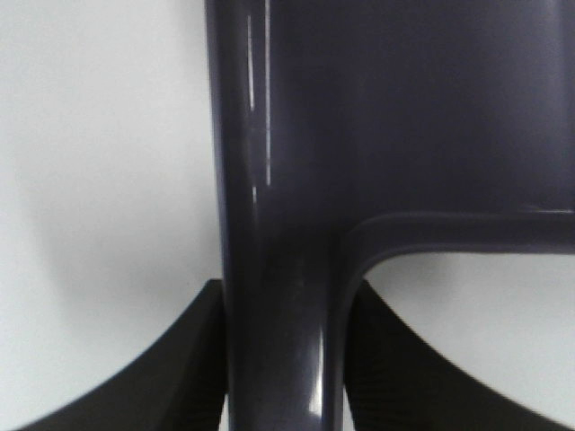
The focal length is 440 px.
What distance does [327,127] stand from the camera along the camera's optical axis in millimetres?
127

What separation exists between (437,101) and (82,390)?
0.491 ft

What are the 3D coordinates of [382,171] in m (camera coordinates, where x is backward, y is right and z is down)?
(-0.129, 0.028, -0.007)

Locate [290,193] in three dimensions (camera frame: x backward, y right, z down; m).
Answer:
(-0.131, 0.001, -0.001)

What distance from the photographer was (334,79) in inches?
4.89

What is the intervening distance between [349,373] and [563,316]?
0.235ft

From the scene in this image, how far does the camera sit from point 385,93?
0.125m

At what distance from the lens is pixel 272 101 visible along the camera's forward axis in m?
0.126

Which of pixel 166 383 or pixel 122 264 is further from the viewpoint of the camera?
pixel 122 264

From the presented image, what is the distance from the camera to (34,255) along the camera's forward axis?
143mm

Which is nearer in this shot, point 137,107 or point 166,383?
point 166,383

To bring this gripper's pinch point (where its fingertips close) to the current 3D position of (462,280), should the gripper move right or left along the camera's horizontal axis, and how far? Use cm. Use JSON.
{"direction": "right", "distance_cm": 5.3}

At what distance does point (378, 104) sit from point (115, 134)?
0.076 meters

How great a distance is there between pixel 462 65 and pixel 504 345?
0.279 ft

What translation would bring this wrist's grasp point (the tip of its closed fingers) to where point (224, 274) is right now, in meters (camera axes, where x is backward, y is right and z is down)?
(-0.017, -0.019, -0.007)

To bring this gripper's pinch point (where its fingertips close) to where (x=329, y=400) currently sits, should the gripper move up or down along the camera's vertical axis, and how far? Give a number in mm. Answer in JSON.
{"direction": "down", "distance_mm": 33}

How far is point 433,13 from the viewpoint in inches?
4.62

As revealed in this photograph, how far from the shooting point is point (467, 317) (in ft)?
0.446

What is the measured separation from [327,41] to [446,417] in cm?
9.5

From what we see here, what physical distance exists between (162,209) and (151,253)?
1.5 centimetres

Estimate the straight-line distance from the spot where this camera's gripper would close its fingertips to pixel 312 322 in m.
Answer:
0.020

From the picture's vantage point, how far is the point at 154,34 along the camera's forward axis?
0.395 feet

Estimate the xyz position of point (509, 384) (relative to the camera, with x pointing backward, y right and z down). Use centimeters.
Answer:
(-14.0, 7.0, 5.9)

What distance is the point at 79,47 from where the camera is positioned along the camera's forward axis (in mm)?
123
